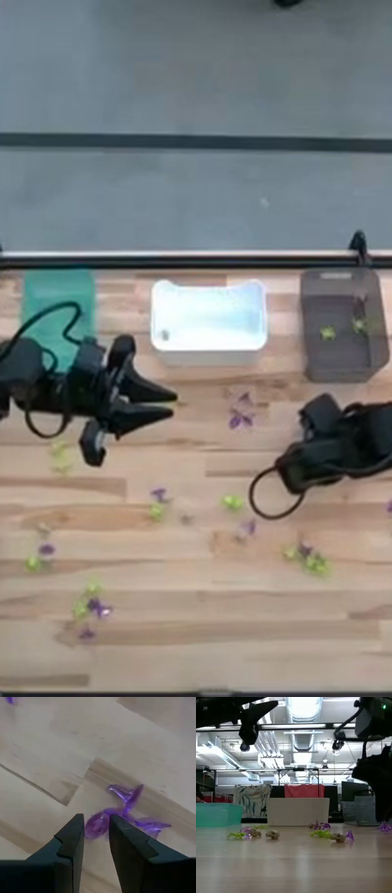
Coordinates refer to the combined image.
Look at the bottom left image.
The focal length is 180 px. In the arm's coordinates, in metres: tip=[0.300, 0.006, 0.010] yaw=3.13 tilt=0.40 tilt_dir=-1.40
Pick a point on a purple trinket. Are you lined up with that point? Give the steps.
Purple trinket: pixel (98, 825)
Going straight down, the gripper lands at: (99, 819)
Gap right in the image ~ -0.001 m
Gap up in the image ~ -0.004 m
Image right, in the arm's axes = (cos(yaw), sin(yaw)) = (cos(3.13), sin(3.13)) = (-1.000, 0.012)
Image up, in the arm's axes = (-sin(yaw), cos(yaw)) = (-0.012, -1.000)
Move = gap right * image right + gap up * image up = -0.001 * (-1.000, 0.012) + (-0.004) * (-0.012, -1.000) = (0.001, 0.004) m
Target = tip + move = (0.300, 0.006) + (0.001, 0.004) = (0.301, 0.010) m
Length of the move = sqrt(0.001**2 + 0.004**2) = 0.004 m
Lined up (within 0.02 m)? 0.004 < 0.02, so yes
